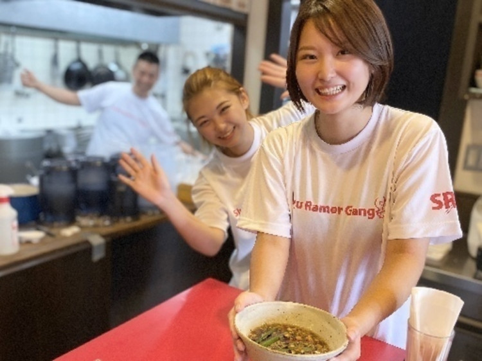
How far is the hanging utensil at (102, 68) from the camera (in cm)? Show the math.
Edges: (99, 46), (108, 81)
True size ≈ 26.4 cm
Apparent size = √((108 - 99)² + (81 - 46)²) = 36 px
Focal length ≈ 480 px
Depth = focal length × true size / apparent size = 480 × 26.4 / 36 = 352.0 cm
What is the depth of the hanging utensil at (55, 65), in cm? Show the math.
Edges: (55, 39), (55, 85)
True size ≈ 32.8 cm
Apparent size = 85 - 39 = 46 px
Depth = focal length × true size / apparent size = 480 × 32.8 / 46 = 342.3 cm
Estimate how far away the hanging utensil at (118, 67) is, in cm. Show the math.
Edges: (115, 48), (127, 80)
True size ≈ 26.5 cm
Apparent size = √((127 - 115)² + (80 - 48)²) = 34 px
Depth = focal length × true size / apparent size = 480 × 26.5 / 34 = 374.1 cm
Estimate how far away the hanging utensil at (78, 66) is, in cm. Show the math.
Edges: (80, 43), (64, 83)
True size ≈ 30.2 cm
Apparent size = √((80 - 64)² + (83 - 43)²) = 43 px
Depth = focal length × true size / apparent size = 480 × 30.2 / 43 = 337.1 cm
